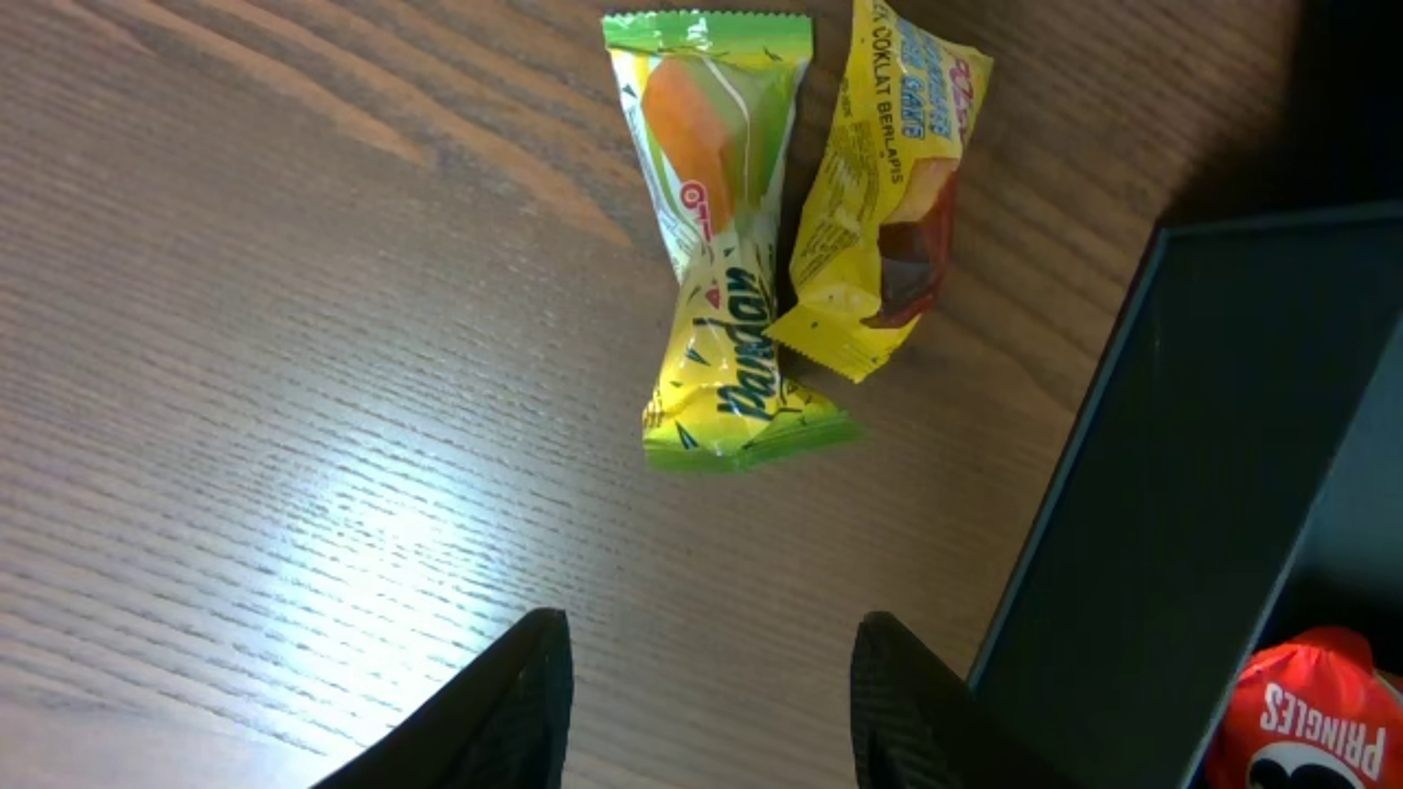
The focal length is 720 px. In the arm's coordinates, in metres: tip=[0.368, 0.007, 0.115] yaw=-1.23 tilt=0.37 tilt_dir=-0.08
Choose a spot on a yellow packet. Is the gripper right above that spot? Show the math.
Yellow packet: at (869, 261)
Going straight down, the gripper lands at: (639, 455)
Offset right in the picture ≈ 0.056 m
Offset up in the picture ≈ 0.057 m
Picture right, in the arm's axes = (cos(yaw), sin(yaw)) = (cos(-1.23), sin(-1.23)) = (0.334, -0.942)
Picture up, in the arm's axes = (-sin(yaw), cos(yaw)) = (0.942, 0.334)
Move = offset right × picture right + offset up × picture up = 0.056 × (0.334, -0.942) + 0.057 × (0.942, 0.334) = (0.072, -0.034) m
Goal = tip + move = (0.368, 0.007) + (0.072, -0.034) = (0.440, -0.027) m
Length of the move = √(0.072² + (-0.034)²) = 0.080 m
Lined up (within 0.02 m)? 0.080 ≥ 0.02, so no
